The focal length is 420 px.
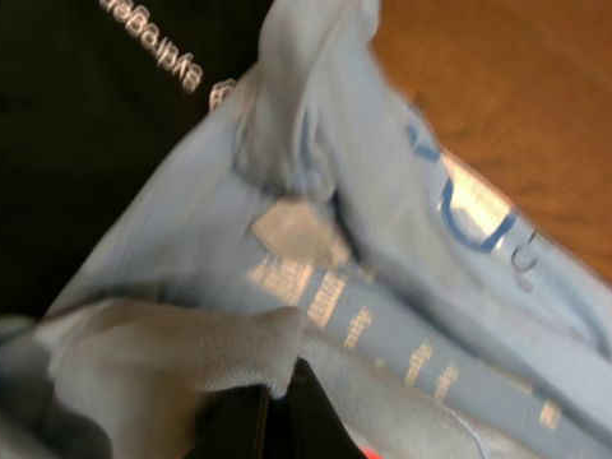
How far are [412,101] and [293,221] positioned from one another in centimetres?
12.6

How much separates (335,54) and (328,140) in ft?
0.112

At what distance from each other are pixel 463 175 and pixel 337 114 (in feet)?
0.385

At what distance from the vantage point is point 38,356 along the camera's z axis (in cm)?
15.1

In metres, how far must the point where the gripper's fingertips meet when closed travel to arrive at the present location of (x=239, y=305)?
0.095

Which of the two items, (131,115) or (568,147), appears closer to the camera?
(131,115)

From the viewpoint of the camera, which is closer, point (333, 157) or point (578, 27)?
point (333, 157)

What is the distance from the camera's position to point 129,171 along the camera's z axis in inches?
6.50

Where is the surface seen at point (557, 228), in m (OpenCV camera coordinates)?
(0.161, 0.000, 0.274)

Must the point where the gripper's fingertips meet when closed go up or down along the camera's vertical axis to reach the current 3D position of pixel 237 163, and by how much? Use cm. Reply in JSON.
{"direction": "up", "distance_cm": 6.3}

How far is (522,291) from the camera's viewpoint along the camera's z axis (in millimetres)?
253

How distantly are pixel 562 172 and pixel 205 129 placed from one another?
23.6 centimetres

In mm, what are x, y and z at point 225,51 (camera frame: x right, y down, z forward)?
(-39, -86, 197)

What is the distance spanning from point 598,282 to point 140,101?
283 millimetres

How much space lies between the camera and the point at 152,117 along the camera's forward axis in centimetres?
17.2

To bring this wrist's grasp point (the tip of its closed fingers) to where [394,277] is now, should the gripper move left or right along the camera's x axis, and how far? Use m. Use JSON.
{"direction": "right", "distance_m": 0.052}

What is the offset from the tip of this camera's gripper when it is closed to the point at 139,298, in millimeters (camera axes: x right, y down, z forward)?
(-61, -6, 70)

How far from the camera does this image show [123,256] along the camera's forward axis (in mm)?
161

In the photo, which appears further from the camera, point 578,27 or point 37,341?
point 578,27

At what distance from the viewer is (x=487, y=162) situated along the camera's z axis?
0.269 metres

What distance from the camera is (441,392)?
0.720ft

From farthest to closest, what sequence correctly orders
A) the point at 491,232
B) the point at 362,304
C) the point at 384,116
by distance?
1. the point at 491,232
2. the point at 362,304
3. the point at 384,116

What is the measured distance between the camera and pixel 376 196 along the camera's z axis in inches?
7.61

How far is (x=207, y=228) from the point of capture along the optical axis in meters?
0.178

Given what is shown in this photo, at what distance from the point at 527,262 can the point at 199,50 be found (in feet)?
0.723

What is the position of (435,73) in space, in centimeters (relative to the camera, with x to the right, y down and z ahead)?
(8.2, -9.9, 26.8)

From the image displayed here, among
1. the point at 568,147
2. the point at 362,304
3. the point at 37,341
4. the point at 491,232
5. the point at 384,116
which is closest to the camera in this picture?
the point at 37,341
